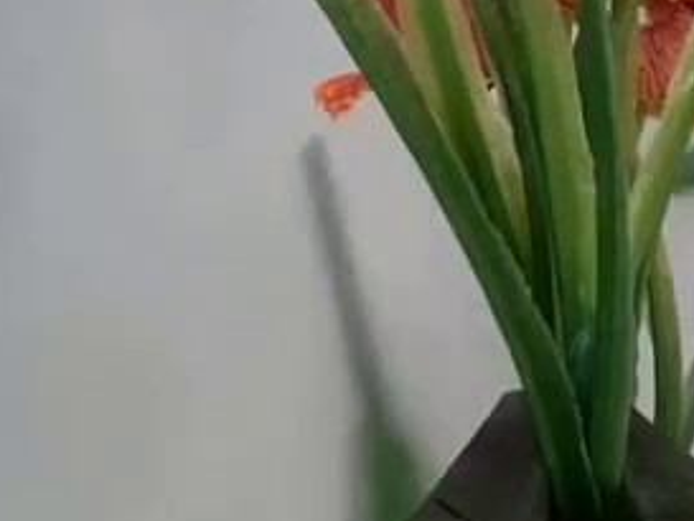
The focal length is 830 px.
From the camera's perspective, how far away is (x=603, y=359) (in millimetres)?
84

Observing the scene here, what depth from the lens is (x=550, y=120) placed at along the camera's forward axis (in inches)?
3.42

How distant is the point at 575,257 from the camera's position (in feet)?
0.282

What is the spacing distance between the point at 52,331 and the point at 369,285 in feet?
0.387

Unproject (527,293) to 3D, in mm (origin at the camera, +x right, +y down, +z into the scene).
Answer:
(19, 3, 84)

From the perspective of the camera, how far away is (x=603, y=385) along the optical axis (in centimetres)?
8.4

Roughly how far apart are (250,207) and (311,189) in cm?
2.6

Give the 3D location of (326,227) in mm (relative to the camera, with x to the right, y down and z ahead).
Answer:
(-7, -13, 343)

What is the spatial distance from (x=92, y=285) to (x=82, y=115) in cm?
6.6

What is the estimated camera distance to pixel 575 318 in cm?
8.6

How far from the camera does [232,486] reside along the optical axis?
30.9 centimetres

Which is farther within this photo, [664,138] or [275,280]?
[275,280]

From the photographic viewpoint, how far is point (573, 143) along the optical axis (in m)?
0.086

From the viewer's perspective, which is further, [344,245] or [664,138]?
[344,245]

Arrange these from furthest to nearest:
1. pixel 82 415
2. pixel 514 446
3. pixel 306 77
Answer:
1. pixel 306 77
2. pixel 82 415
3. pixel 514 446

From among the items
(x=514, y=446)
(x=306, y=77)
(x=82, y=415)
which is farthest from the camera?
(x=306, y=77)

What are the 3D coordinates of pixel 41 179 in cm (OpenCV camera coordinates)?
(-10.9, -2.9, 32.4)

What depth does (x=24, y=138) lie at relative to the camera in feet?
1.068

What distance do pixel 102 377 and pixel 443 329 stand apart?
0.431ft

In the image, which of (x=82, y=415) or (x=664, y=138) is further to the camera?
(x=82, y=415)

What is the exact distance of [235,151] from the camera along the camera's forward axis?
0.343 metres

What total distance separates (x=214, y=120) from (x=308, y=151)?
0.039 meters

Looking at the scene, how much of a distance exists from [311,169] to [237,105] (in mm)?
39
